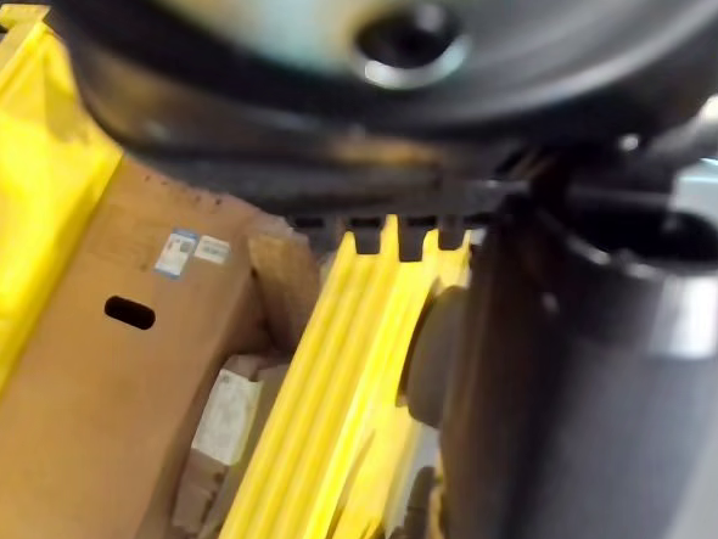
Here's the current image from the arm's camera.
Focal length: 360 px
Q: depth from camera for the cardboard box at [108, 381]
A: 45.5 centimeters
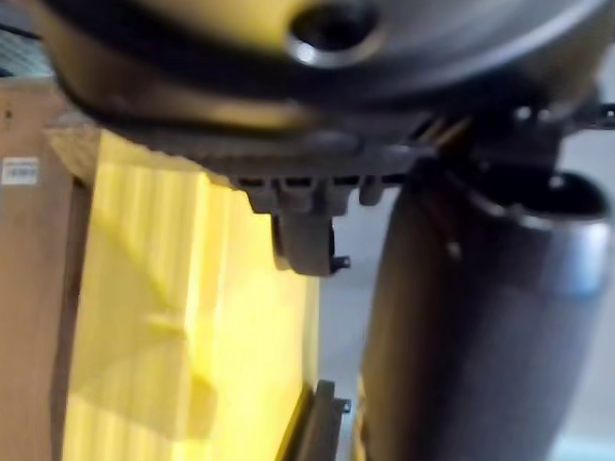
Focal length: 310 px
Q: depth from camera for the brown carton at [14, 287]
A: 31.1 centimeters
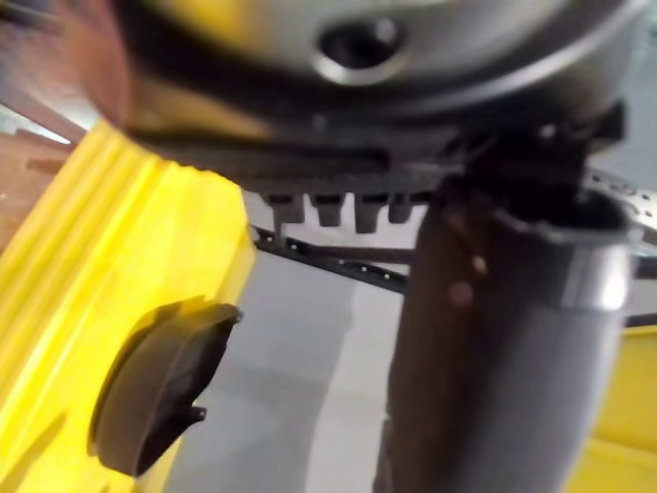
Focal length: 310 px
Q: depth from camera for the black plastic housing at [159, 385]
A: 25.2 centimeters
